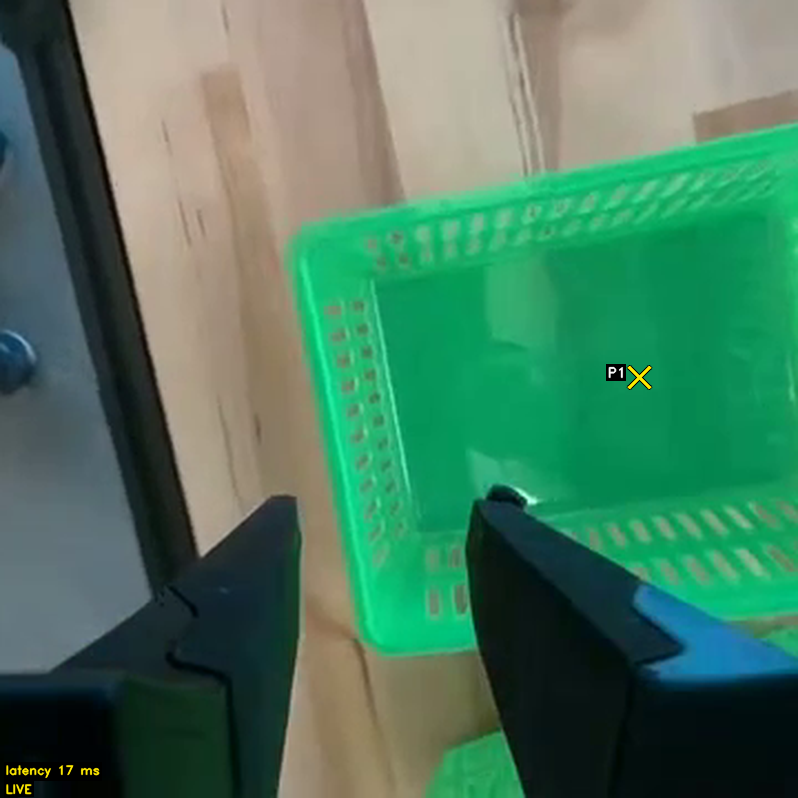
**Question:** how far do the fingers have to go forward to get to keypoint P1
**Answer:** 0.115 m.

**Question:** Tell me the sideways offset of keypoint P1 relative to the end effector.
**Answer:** Right 0.089 m.

